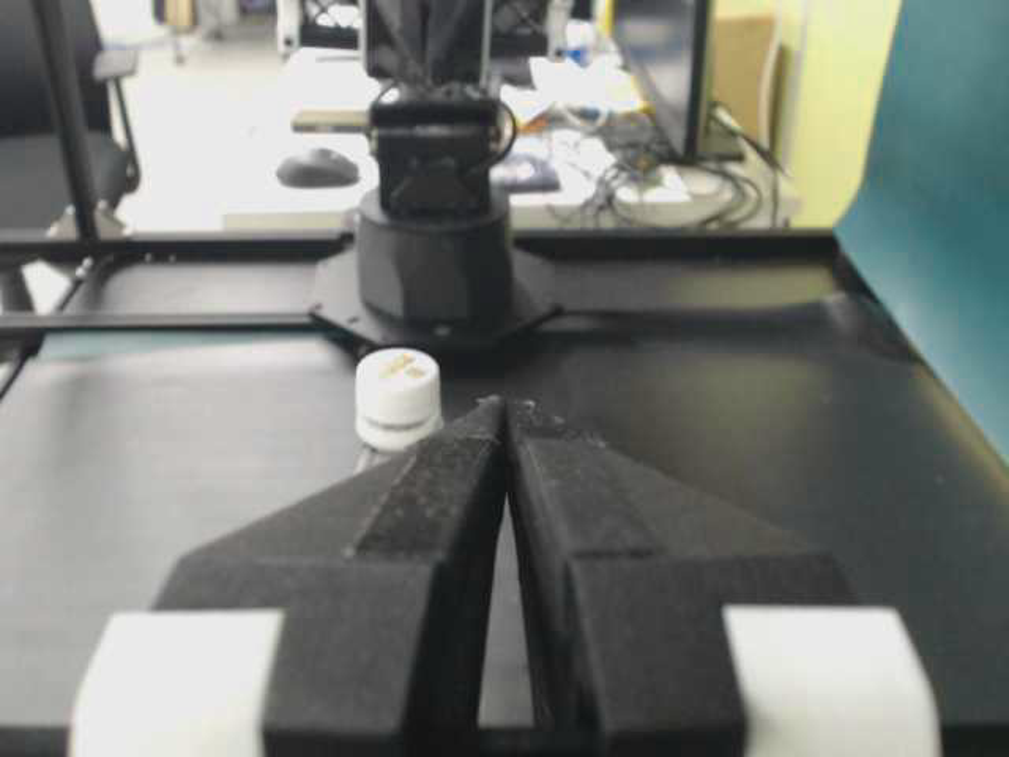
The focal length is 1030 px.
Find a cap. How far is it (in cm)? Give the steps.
Location: (398, 396)
Edge pixels: (355, 403), (441, 399)
Size in pixels = sqrt((441 - 355)^2 + (403 - 399)^2) = 86 px
True size: about 3.2 cm
Depth = focal length * true size / size in pixels = 1030 * 3.2 / 86 = 38.3 cm
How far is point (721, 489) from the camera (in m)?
0.670
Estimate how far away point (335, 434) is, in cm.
72.9
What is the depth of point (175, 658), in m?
0.074
